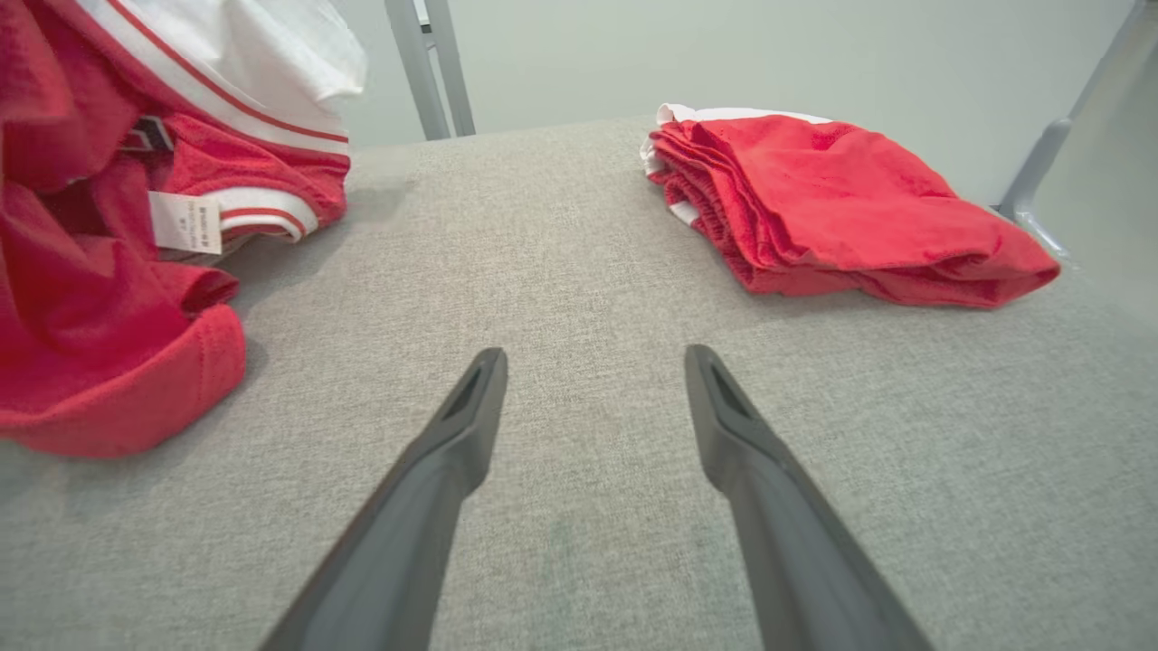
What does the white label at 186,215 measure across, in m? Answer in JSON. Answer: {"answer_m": 0.030}
